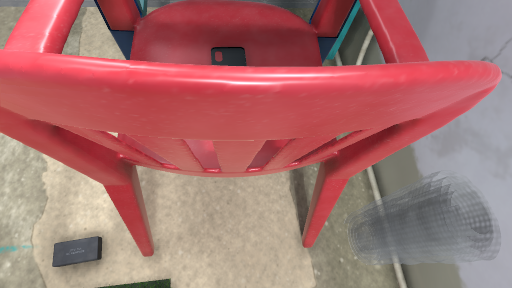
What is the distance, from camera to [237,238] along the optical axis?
0.854 metres

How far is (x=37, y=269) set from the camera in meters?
0.769

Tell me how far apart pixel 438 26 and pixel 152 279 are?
0.988m

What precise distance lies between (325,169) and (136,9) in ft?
1.815

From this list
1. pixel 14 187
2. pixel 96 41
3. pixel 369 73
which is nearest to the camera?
pixel 369 73

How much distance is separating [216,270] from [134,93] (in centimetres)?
78.0

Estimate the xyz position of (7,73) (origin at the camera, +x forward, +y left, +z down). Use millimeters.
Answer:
(134, 119, -34)

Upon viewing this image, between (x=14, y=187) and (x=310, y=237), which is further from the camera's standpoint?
(x=14, y=187)

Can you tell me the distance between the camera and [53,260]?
75.4 centimetres

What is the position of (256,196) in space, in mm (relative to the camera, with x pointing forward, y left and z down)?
(913, -2, 172)

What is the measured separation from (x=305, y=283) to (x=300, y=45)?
2.178ft

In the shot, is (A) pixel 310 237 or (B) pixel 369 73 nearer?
(B) pixel 369 73

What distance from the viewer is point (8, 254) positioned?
2.549 ft

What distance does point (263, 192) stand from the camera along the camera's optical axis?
921 mm

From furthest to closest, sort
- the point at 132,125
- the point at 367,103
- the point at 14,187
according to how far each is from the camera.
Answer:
1. the point at 14,187
2. the point at 132,125
3. the point at 367,103

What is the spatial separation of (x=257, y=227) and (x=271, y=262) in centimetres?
10.9

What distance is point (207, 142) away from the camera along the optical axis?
539 millimetres

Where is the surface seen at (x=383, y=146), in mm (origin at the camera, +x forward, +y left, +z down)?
(362, -165, 3)

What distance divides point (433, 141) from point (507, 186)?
0.644 ft

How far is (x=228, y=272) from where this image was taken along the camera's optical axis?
81.3 centimetres

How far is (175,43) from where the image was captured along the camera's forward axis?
25.06 inches

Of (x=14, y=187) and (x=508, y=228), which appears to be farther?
(x=14, y=187)

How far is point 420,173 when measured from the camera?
2.468ft
